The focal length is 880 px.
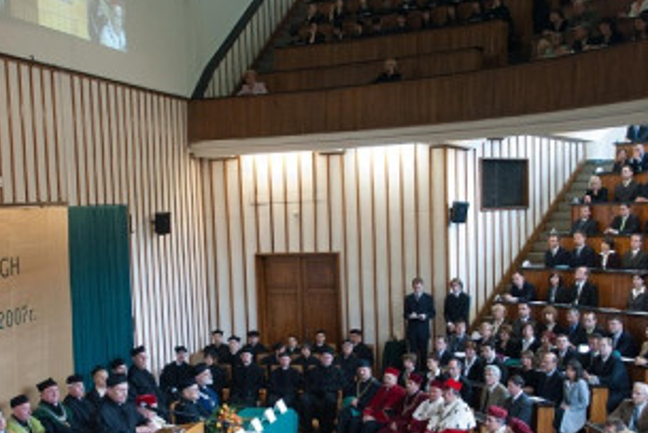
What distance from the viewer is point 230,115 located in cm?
1253

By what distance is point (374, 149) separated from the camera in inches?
500

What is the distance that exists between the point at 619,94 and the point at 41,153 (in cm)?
643

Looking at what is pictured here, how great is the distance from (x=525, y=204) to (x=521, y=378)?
17.3 ft

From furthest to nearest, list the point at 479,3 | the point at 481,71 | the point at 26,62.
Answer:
the point at 479,3, the point at 481,71, the point at 26,62

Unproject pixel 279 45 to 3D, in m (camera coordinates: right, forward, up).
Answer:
(-0.76, 15.15, 2.87)

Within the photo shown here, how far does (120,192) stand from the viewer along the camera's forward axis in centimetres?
1076

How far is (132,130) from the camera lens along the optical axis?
11.2 m

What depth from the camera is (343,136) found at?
1212 cm

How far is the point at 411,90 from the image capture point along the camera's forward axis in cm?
1177

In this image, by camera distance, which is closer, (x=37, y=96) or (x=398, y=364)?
(x=37, y=96)

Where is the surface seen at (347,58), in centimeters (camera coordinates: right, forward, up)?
(35, 1366, 239)

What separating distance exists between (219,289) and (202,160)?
1.96m

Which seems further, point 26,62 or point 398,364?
point 398,364

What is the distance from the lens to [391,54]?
13.3m

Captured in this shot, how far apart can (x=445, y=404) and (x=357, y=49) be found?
6.65 meters

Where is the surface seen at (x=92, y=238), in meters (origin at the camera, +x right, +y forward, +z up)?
(-2.64, 9.92, -0.26)

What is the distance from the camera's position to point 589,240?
1149 centimetres

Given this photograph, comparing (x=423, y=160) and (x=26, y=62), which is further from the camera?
(x=423, y=160)

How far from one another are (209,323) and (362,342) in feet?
7.96

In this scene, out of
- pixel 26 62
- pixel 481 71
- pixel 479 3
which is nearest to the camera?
pixel 26 62

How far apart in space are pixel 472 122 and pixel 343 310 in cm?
343

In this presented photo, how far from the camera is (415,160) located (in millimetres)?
12516
